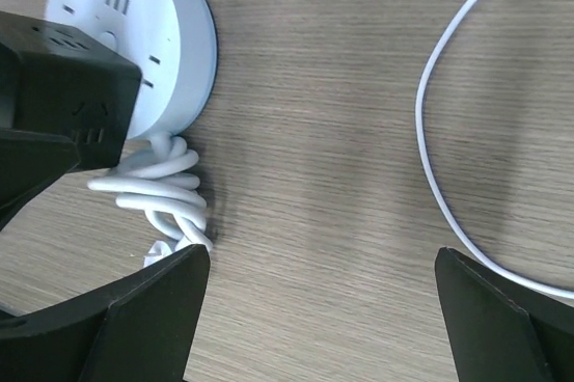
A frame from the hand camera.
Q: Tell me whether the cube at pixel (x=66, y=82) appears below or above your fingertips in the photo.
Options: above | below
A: above
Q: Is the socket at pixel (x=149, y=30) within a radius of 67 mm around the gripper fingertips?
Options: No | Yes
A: No
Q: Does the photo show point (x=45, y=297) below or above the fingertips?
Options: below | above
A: below
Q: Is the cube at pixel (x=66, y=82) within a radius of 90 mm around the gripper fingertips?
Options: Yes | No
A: No
